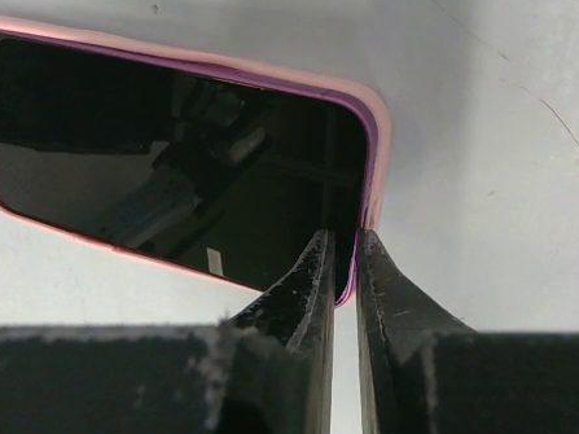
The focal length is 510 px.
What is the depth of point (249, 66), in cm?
16.5
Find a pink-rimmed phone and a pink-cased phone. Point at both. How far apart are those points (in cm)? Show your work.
Pink-rimmed phone: pixel (189, 161), depth ≈ 16.8 cm
Pink-cased phone: pixel (347, 93), depth ≈ 15.3 cm
Difference across the image ≈ 5.5 cm
Depth difference = 16.8 − 15.3 = 1.5 cm
Straight-line distance = √(difference across the image² + depth difference²) = √(5.5² + 1.5²) = 5.7 cm
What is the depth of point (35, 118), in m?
0.18
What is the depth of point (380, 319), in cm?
8.4
